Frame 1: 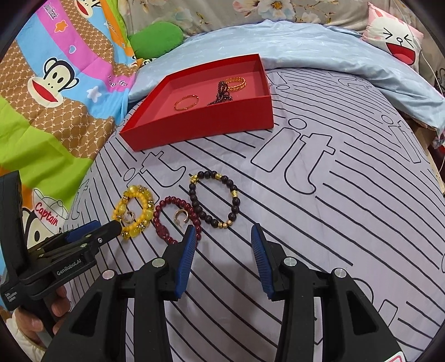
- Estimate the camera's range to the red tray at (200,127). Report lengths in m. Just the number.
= 0.221
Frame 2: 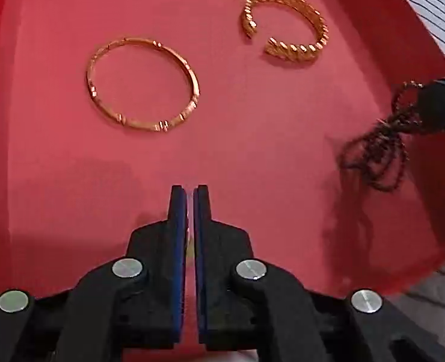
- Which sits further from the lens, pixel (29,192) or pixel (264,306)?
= pixel (29,192)
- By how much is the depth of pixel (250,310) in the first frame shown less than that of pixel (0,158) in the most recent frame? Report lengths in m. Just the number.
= 0.027
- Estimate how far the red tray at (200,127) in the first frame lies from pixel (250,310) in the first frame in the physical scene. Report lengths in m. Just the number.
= 0.218
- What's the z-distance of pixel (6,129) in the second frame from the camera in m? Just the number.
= 0.153
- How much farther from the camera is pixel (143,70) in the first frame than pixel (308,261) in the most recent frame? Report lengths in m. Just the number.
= 0.392
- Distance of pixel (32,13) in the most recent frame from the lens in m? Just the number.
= 0.181
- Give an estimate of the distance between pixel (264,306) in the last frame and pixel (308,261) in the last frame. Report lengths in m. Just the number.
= 0.101
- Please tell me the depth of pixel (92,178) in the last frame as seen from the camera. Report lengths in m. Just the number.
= 0.159
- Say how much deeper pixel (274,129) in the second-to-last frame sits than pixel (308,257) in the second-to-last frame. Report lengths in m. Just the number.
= 0.089
